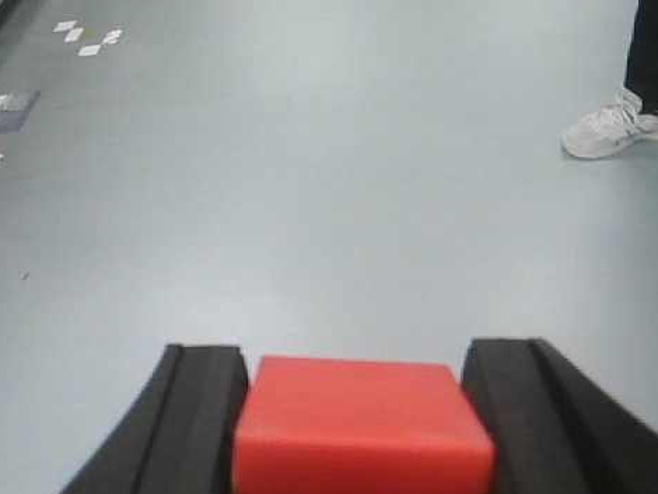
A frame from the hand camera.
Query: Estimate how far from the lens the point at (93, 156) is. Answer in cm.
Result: The estimated depth of the point at (93, 156) from the camera is 179.0 cm.
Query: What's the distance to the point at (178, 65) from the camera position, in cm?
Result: Looking through the camera, the point at (178, 65) is about 216.0 cm away.
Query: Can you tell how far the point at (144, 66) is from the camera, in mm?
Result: Measured from the camera, the point at (144, 66) is 2214 mm away.
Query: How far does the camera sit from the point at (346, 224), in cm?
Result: The range from the camera to the point at (346, 224) is 131.5 cm.
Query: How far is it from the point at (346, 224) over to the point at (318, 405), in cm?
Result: The point at (346, 224) and the point at (318, 405) are 122.2 cm apart.
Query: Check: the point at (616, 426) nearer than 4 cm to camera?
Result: nope
